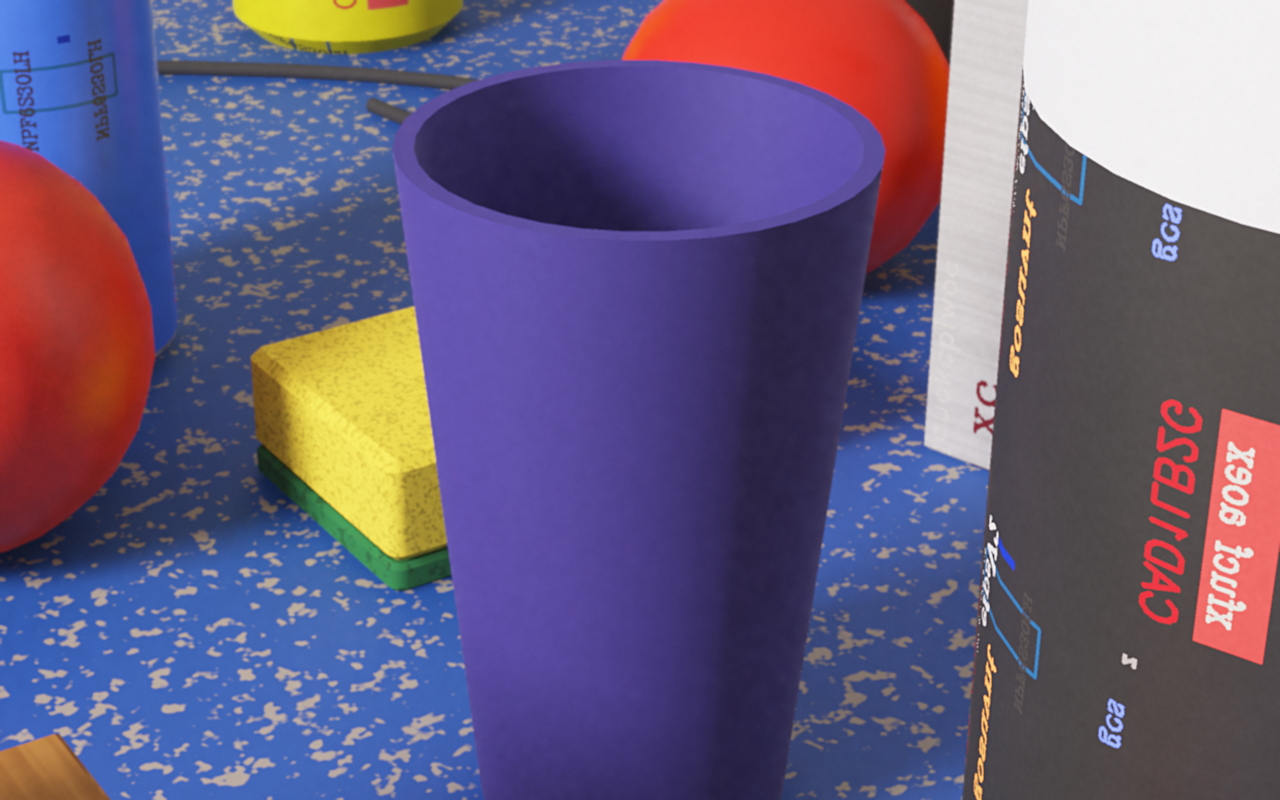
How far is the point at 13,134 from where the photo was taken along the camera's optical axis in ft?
1.664

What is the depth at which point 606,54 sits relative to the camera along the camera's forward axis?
2.402 ft

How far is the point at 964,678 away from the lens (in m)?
0.446

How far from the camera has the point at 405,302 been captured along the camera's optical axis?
22.90 inches

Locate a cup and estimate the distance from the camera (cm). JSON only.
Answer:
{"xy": [635, 408], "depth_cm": 35.1}

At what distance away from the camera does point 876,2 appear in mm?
561

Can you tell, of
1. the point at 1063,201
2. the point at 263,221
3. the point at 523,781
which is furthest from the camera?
the point at 263,221

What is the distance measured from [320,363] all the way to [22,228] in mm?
69

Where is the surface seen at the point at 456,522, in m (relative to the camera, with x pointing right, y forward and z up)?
(-0.027, 0.381, -0.018)

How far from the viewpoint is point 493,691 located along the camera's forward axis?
39.1 centimetres

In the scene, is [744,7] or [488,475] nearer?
[488,475]

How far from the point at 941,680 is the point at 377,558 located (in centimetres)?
10.6

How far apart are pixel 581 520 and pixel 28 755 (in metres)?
0.084

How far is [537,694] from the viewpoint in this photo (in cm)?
38.3

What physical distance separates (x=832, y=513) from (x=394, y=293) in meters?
0.137

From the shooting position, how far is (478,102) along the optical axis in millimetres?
388

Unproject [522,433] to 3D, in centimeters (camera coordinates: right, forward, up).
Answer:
(-1.6, 35.8, -0.5)

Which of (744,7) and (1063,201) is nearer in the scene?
(1063,201)
